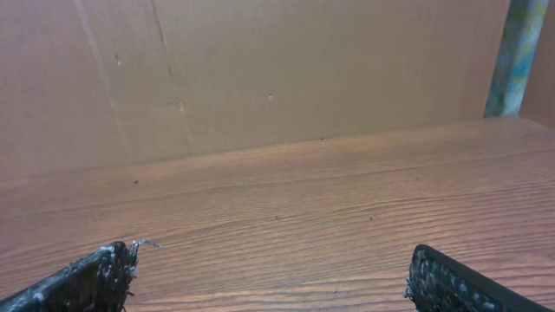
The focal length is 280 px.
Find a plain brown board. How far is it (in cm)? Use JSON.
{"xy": [307, 69], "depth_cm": 57.4}
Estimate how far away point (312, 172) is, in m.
0.505
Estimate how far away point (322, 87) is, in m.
0.589
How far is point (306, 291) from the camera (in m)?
0.291
